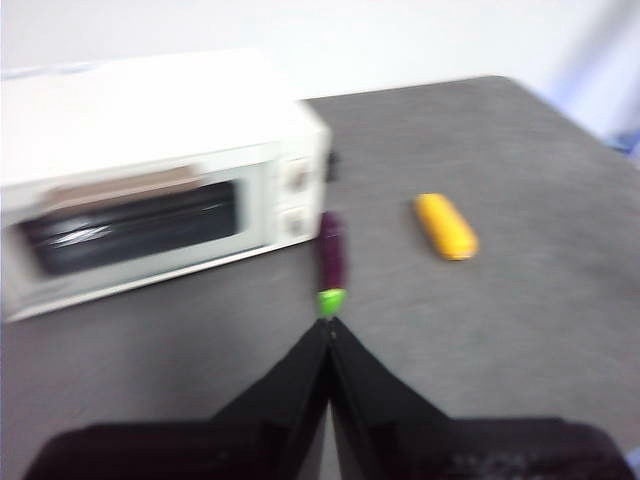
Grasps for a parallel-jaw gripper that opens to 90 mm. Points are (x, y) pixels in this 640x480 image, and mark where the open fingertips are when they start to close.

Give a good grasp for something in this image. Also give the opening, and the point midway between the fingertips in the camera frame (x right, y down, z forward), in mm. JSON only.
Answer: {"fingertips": [[420, 244], [479, 247]], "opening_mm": 89, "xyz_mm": [179, 7, 665]}

